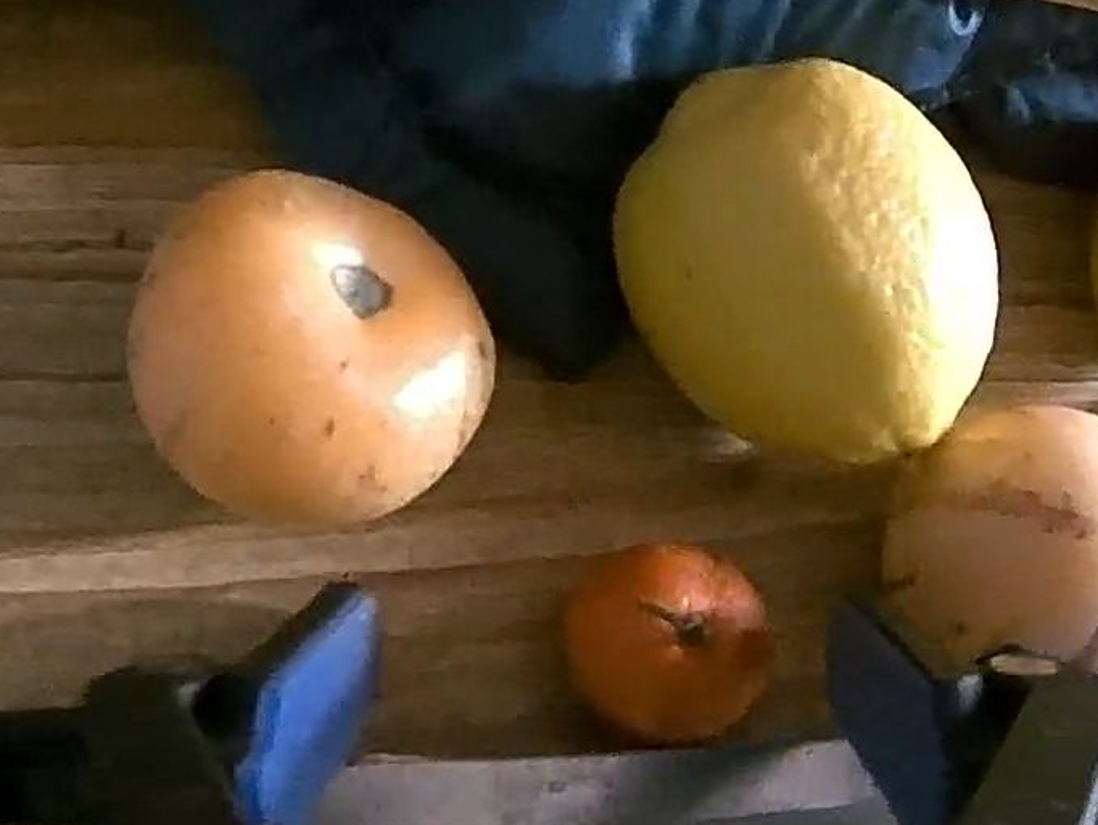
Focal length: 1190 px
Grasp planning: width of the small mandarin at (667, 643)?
Maybe 0.029 metres.
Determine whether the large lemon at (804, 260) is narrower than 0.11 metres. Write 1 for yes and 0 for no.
1
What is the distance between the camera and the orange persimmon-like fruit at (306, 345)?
It's about 0.139 metres away.
